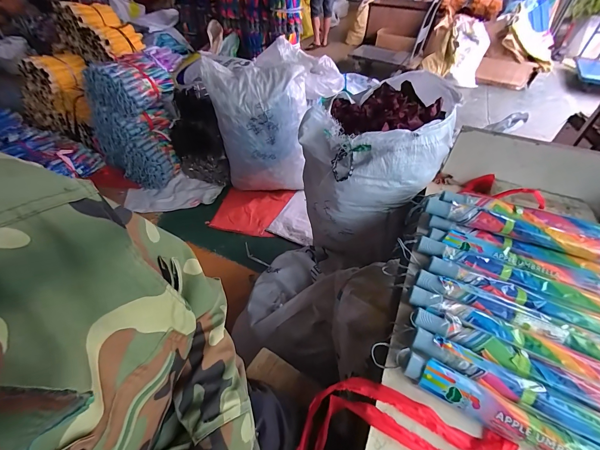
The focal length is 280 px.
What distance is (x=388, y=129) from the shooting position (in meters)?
0.728

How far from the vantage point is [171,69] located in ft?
6.725

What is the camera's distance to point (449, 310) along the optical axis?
0.503 meters

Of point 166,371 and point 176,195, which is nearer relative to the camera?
point 166,371

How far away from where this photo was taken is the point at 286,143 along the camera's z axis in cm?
162.9

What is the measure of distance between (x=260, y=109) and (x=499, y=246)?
1261mm

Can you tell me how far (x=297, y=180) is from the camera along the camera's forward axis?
5.863 ft

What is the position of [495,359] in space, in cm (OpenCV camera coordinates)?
(30.9, 21.3, 44.4)

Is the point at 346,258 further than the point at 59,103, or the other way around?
the point at 59,103

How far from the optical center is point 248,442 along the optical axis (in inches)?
13.55

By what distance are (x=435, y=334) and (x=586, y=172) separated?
55.5cm

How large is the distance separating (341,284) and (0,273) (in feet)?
2.646

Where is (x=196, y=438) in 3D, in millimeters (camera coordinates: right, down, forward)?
(-121, 248, 325)

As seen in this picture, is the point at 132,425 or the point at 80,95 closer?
the point at 132,425

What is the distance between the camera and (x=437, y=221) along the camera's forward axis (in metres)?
0.654

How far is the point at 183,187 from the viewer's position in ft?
6.075

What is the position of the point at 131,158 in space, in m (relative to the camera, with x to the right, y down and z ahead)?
(-1.084, -0.426, 1.809)

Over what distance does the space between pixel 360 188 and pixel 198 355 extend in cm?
59.3

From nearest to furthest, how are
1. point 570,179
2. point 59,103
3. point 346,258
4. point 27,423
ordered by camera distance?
1. point 27,423
2. point 570,179
3. point 346,258
4. point 59,103

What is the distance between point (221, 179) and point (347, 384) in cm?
162.5

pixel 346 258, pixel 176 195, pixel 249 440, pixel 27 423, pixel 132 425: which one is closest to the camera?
pixel 27 423

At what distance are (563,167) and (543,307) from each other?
1.224ft

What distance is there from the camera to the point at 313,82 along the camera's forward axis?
66.80 inches
